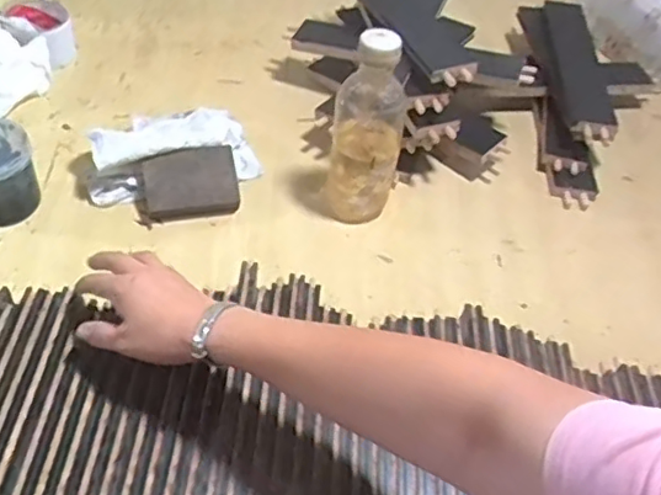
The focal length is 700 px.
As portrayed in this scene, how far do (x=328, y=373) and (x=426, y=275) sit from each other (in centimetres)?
33.1

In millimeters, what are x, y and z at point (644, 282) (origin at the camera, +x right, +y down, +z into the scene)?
(356, 41, 805)

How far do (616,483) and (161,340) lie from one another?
0.331 m

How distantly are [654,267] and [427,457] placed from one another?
0.530 metres

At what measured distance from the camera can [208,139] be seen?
2.617ft

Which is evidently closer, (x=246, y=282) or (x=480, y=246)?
(x=246, y=282)

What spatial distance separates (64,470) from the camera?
1.681 feet

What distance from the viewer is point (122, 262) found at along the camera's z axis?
22.80 inches

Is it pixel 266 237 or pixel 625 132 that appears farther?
pixel 625 132

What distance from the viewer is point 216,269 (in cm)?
75.7

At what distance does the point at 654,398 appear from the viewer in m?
0.625

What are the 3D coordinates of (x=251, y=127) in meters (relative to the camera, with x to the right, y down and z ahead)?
(-0.099, -0.150, 0.890)

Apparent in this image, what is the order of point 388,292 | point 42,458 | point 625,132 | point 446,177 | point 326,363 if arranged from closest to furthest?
point 326,363 < point 42,458 < point 388,292 < point 446,177 < point 625,132

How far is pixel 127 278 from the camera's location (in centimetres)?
54.4

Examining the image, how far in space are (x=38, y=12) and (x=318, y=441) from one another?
708mm

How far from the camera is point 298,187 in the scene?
830 millimetres

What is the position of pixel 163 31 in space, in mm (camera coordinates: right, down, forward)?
(-241, -309, 1019)

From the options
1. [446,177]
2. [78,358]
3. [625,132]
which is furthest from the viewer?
[625,132]

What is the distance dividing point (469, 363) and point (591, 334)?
1.225 ft

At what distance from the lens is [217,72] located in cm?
96.9

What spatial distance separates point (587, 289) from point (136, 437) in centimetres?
50.1

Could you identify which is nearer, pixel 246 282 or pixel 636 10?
pixel 246 282

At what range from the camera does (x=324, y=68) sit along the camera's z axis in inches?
37.60
